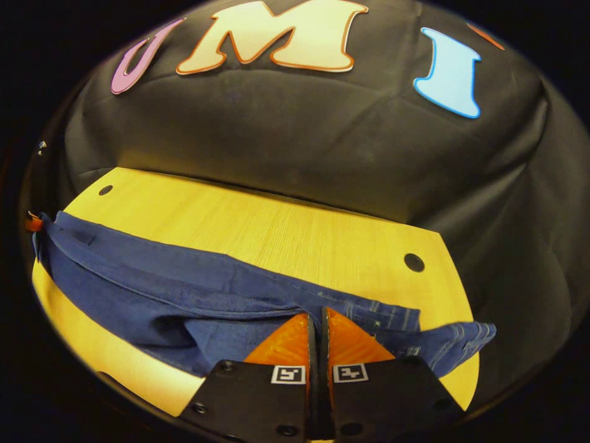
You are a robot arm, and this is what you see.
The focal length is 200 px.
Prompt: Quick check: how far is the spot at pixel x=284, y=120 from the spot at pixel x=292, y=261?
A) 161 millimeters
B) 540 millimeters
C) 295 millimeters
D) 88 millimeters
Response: C) 295 millimeters

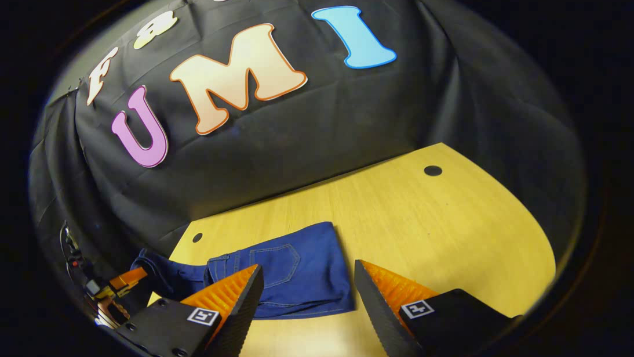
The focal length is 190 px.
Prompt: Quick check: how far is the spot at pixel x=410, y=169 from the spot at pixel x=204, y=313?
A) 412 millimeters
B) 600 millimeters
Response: B) 600 millimeters

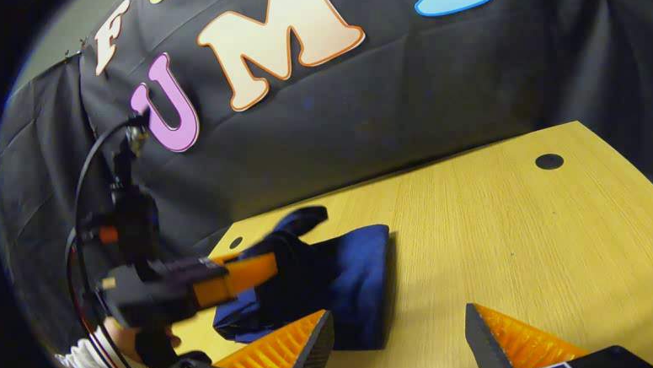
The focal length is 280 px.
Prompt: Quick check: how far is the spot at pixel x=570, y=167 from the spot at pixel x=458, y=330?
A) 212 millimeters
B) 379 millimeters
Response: B) 379 millimeters

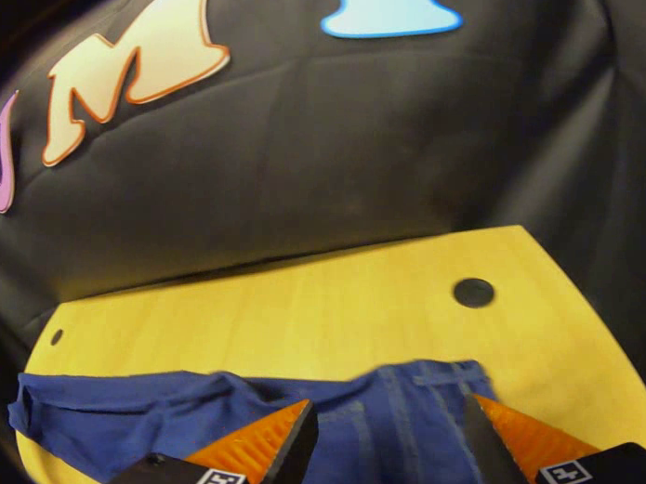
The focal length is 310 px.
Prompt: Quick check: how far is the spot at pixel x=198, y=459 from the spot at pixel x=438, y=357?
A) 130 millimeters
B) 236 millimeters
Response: B) 236 millimeters

